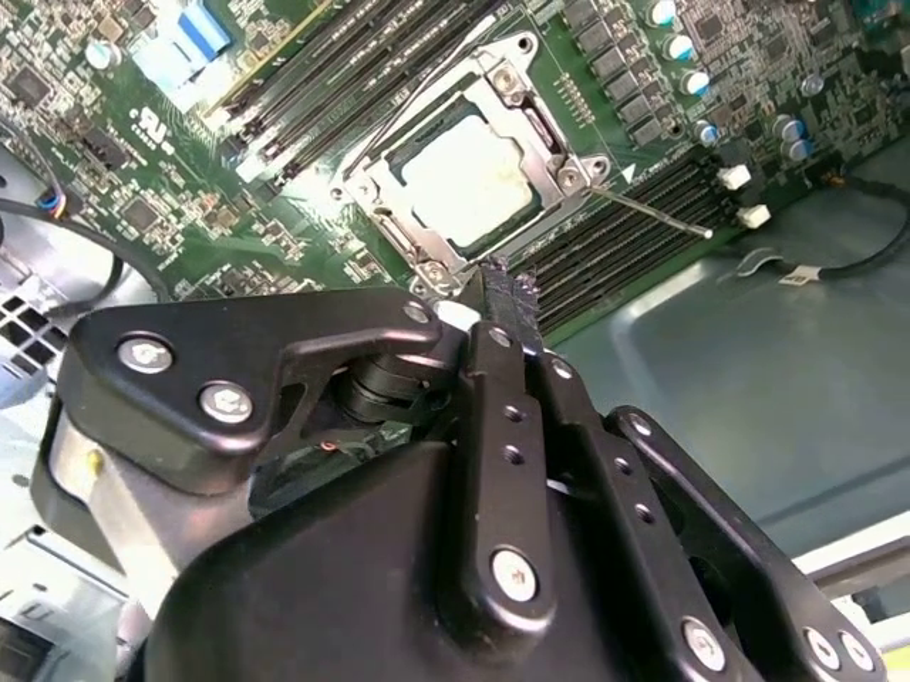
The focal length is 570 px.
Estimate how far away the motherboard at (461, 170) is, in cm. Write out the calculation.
Physical size ≈ 31.9 cm
Edges: (54, 170), (823, 170)
Size in the image = 823 - 54 = 769 px
Distance from the camera = focal length * physical size / size in the image = 570 * 31.9 / 769 = 23.6 cm
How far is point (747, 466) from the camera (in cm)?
16.8
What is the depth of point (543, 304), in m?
0.262
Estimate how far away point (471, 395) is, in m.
0.096
